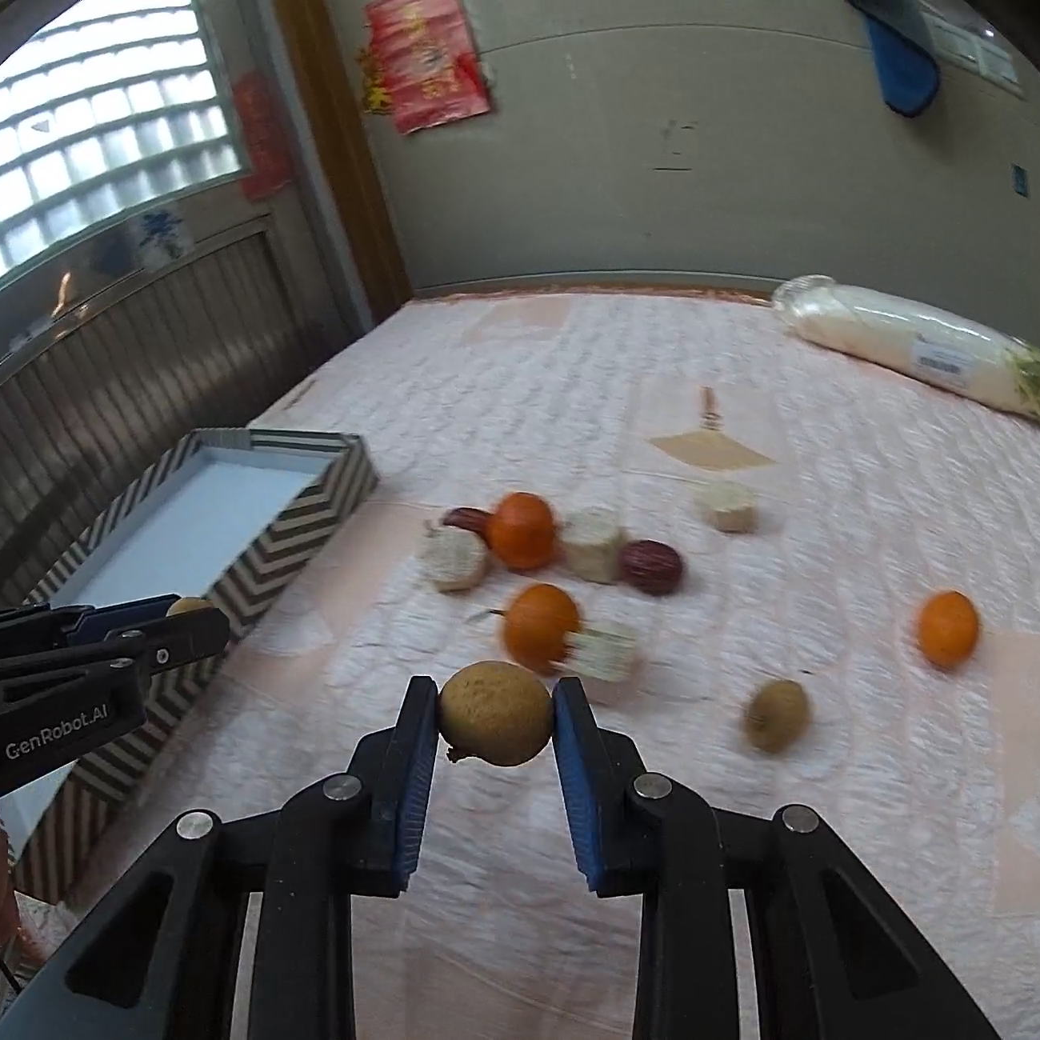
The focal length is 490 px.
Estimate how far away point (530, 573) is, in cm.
22.5
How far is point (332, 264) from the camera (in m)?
0.65
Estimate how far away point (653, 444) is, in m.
0.28
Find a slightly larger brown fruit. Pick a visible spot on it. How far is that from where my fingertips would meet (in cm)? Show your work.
Where the fingertips would meet: pixel (488, 702), depth ≈ 12.9 cm
Slightly larger brown fruit: pixel (492, 709), depth ≈ 10.8 cm
Ahead = object depth - fingertip depth = 10.8 - 12.9 = -2.1 cm
Right of the fingertips ≈ 0.1 cm
Down from the fingertips ≈ -0.4 cm
Total distance = sqrt(ahead^2 + right^2 + down^2) = sqrt((-2.1)^2 + 0.1^2 + (-0.4)^2) = 2.1 cm
